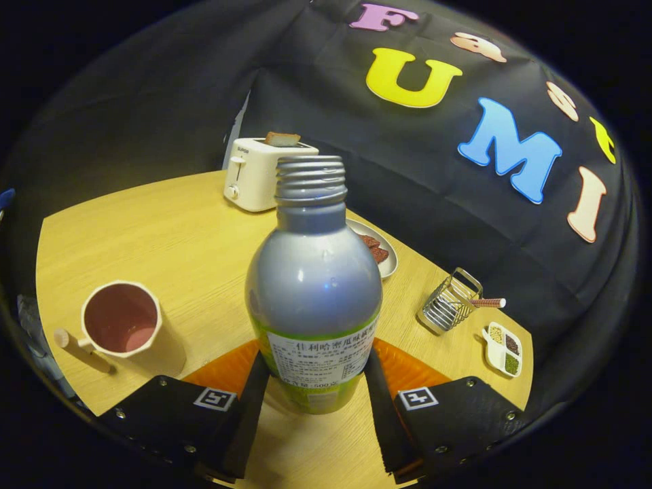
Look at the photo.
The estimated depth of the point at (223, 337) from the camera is 21 cm.
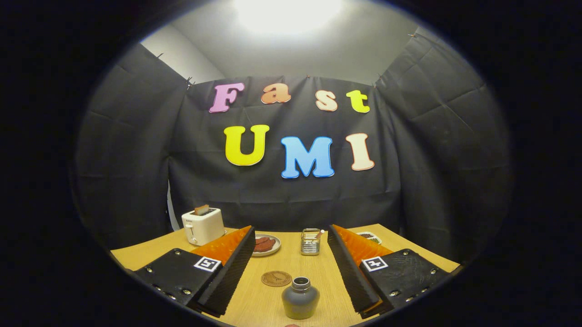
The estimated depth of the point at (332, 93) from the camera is 96 cm.
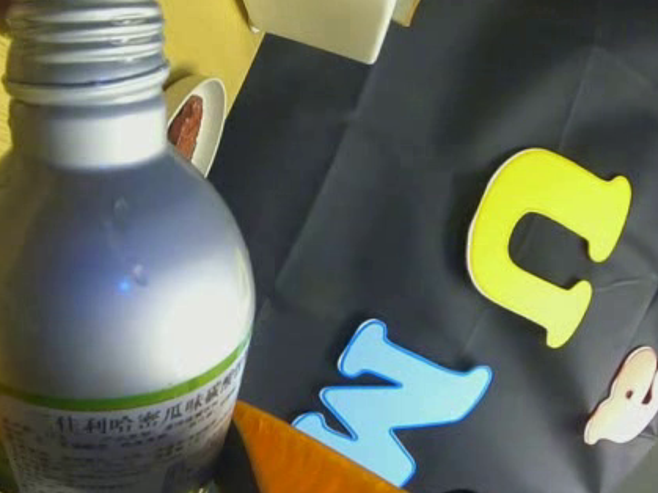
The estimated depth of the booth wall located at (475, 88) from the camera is 77 cm.
